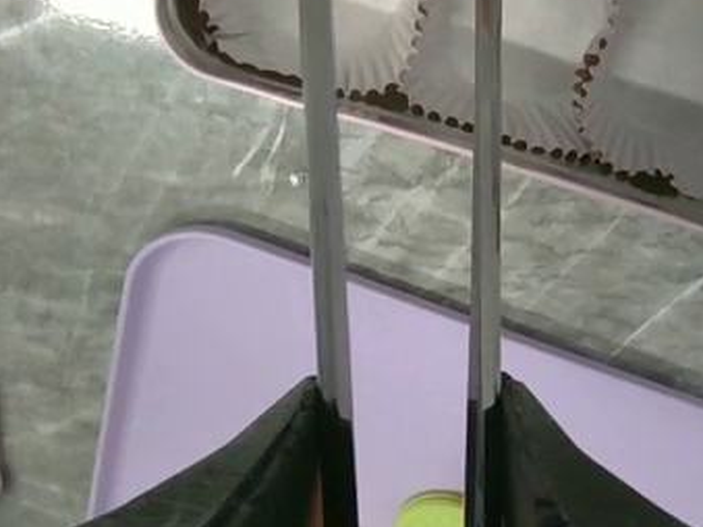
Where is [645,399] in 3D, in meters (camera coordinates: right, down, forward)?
(0.118, 0.054, 0.314)

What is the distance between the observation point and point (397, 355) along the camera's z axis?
0.33m

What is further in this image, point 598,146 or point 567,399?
point 567,399

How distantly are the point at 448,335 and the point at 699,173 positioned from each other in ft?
0.38

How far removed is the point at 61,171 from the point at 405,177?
131 millimetres

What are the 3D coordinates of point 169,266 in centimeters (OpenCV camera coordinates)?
(-7.1, 0.1, 32.9)

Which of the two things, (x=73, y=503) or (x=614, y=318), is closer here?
(x=614, y=318)

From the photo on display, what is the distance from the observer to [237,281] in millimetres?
325

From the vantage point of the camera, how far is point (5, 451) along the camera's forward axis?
0.41 m

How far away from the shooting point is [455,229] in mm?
298

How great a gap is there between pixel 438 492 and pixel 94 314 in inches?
6.55

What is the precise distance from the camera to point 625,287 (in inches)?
11.65

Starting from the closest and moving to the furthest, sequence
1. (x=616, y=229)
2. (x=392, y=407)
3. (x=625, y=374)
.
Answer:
(x=616, y=229) < (x=625, y=374) < (x=392, y=407)

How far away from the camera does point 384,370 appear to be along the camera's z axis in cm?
33.2

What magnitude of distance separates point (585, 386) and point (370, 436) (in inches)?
3.75

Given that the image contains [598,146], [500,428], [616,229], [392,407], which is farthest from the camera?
[392,407]

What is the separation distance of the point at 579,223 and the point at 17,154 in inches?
8.26

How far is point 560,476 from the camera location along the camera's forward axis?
0.09 meters

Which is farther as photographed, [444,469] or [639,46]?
[444,469]

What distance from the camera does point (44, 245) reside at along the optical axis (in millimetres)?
339

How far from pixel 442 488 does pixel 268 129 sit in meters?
0.17

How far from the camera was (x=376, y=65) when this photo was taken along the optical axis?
0.25 metres

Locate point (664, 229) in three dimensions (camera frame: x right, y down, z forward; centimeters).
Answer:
(11.1, -1.2, 28.1)
